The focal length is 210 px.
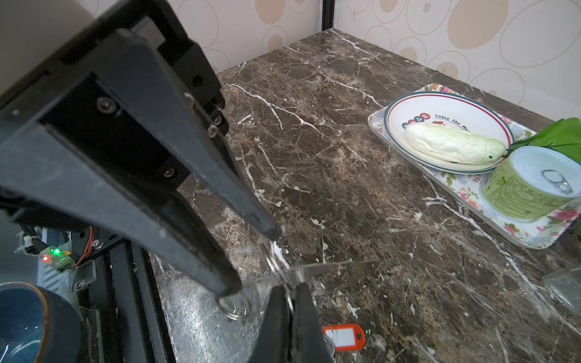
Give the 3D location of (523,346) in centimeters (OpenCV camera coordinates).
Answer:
(23.8, 15.8, 21.0)

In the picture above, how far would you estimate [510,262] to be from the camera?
0.255 m

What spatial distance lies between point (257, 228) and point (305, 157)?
315 mm

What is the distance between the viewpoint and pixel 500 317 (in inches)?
8.85

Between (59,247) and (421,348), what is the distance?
48.9cm

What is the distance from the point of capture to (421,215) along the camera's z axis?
0.977 feet

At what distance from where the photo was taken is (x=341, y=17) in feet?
2.291

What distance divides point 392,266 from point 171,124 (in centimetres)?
28.2

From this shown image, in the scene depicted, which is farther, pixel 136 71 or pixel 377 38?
pixel 377 38

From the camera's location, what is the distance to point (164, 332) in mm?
242

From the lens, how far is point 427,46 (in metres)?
0.536

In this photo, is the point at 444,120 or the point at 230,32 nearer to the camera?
the point at 444,120

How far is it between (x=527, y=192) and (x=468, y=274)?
0.383 ft

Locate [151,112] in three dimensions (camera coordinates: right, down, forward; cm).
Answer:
(-4.7, -2.2, 7.0)

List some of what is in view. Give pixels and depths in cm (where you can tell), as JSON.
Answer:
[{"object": "thin keyring", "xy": [273, 264]}, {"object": "red-tagged key", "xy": [344, 335], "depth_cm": 22.3}]

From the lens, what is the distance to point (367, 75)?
51.9cm

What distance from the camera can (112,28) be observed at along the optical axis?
0.266ft

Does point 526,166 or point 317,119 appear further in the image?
point 317,119
